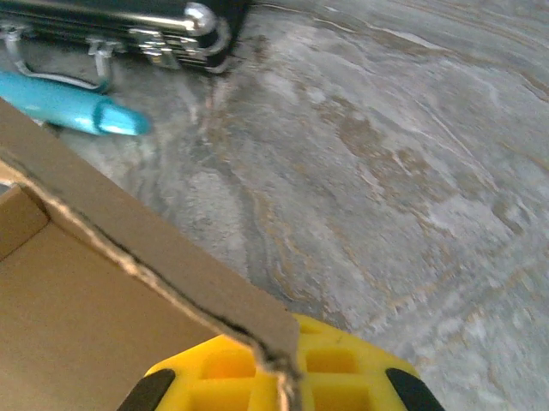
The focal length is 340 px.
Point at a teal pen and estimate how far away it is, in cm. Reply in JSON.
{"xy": [50, 102], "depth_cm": 27.0}
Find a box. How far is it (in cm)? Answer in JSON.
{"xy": [107, 293], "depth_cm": 22.9}
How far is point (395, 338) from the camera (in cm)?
21.6
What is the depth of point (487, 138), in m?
0.245
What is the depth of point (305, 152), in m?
0.261
